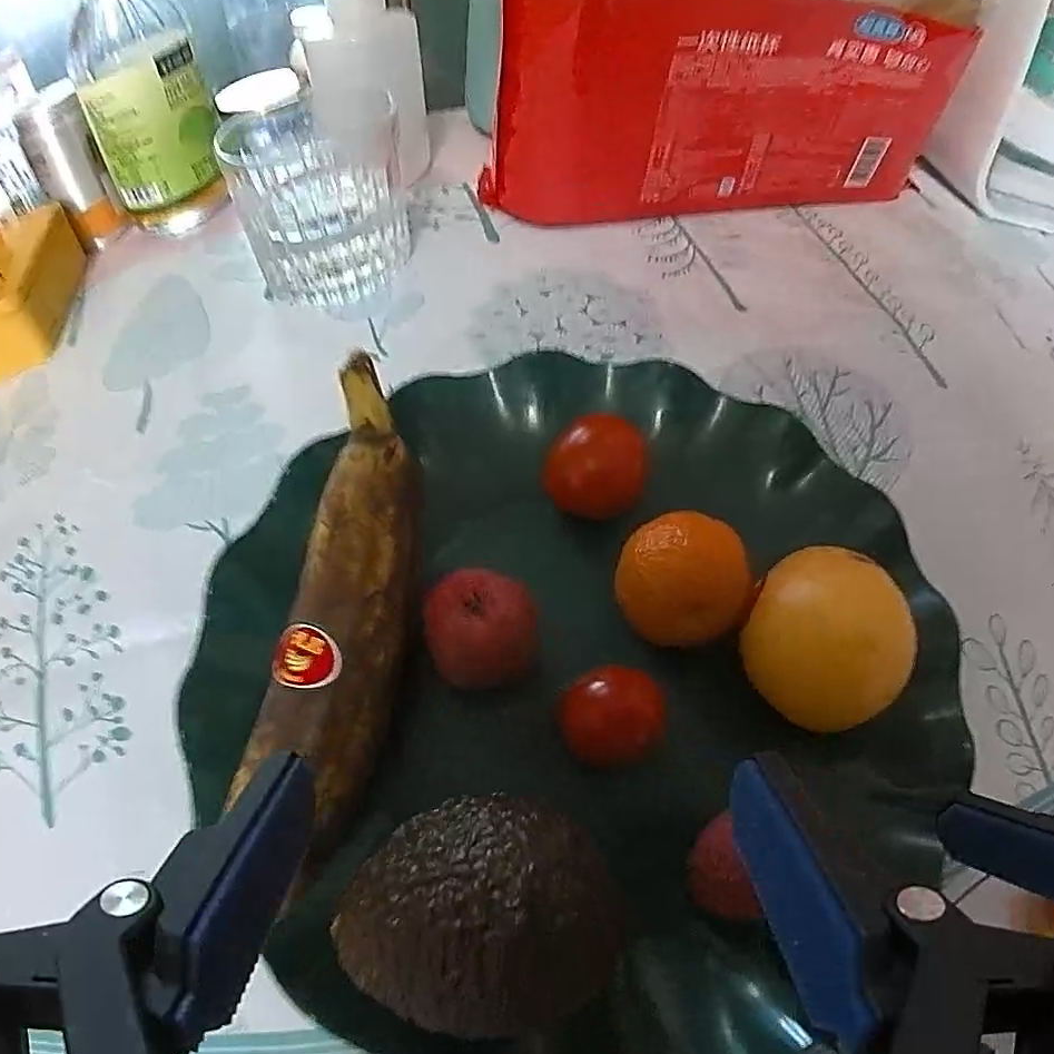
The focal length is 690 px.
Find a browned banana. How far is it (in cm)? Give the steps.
Pixel: (336, 601)
Endpoints: (296, 596), (412, 626)
Size in the image = sqrt((412 - 296)**2 + (626 - 596)**2) = 120 px
Real size ~ 3.4 cm
Depth = focal length * real size / size in the image = 690 * 3.4 / 120 = 19.6 cm
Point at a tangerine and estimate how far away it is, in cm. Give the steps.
Pixel: (683, 575)
Endpoints: (615, 599), (749, 560)
Size in the image = sqrt((749 - 615)**2 + (599 - 560)**2) = 140 px
Real size ~ 4.1 cm
Depth = focal length * real size / size in the image = 690 * 4.1 / 140 = 20.2 cm
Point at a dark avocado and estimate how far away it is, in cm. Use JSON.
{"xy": [481, 929], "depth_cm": 12.5}
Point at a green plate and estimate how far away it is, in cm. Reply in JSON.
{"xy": [742, 1046], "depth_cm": 14.3}
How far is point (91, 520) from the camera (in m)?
0.243
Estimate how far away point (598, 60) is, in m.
0.219
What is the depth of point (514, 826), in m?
0.141
